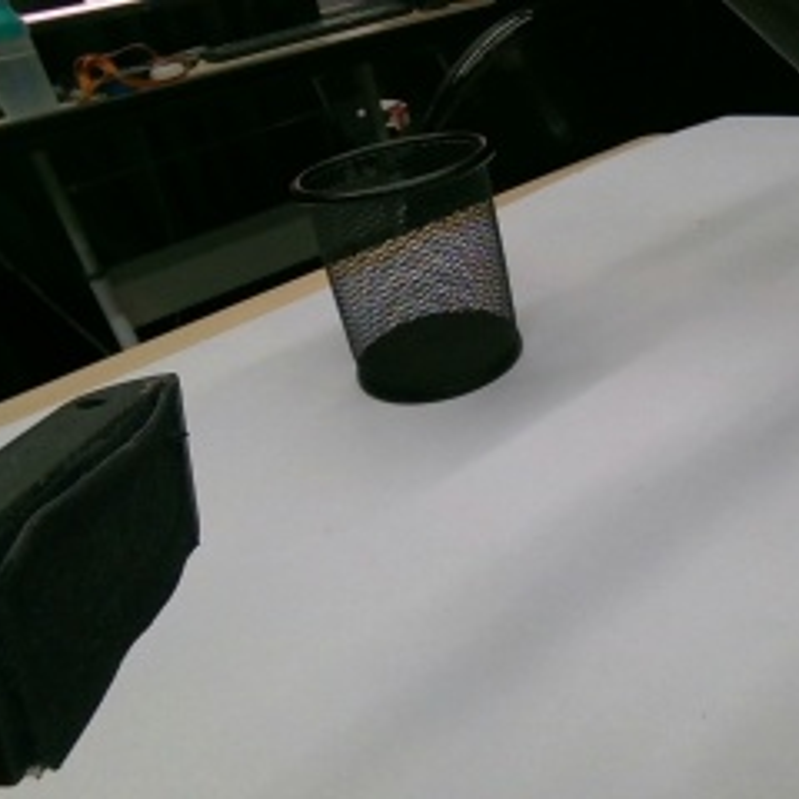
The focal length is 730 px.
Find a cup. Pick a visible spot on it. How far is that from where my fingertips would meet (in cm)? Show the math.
Where the fingertips would meet: pixel (557, 412), depth: about 11.2 cm
Cup: pixel (421, 264), depth: about 30.2 cm
Ahead = object depth - fingertip depth = 30.2 - 11.2 = 19.0 cm
Right of the fingertips: about -4.0 cm
Down from the fingertips: about -5.9 cm
Straight-line distance = sqrt(ahead^2 + right^2 + down^2) = sqrt(19.0^2 + (-4.0)^2 + (-5.9)^2) = 20.3 cm
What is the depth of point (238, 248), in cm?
173.5
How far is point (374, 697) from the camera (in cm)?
20.0
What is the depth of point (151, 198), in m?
1.639
